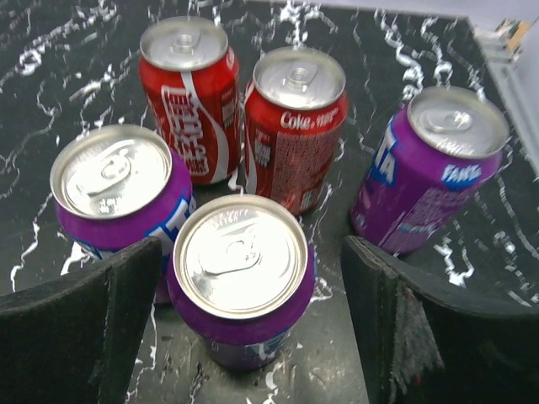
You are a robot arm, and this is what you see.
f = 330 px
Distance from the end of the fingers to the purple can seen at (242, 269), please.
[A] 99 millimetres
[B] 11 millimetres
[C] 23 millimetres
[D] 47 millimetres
[C] 23 millimetres
